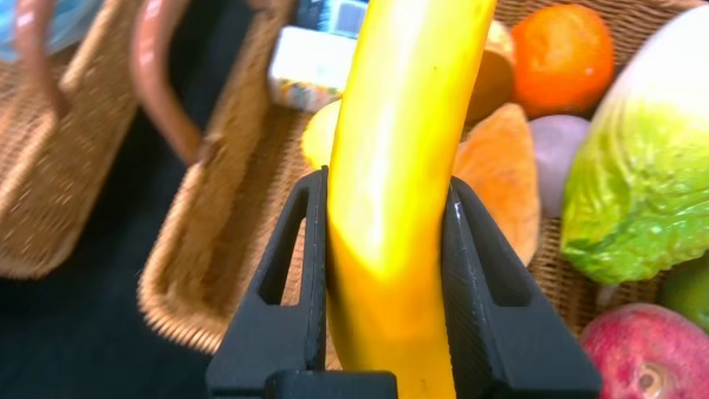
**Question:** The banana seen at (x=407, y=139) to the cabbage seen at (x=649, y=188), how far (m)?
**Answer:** 0.146 m

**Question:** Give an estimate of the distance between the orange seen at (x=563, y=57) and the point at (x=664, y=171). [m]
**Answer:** 0.098 m

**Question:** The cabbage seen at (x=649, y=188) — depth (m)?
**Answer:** 0.178 m

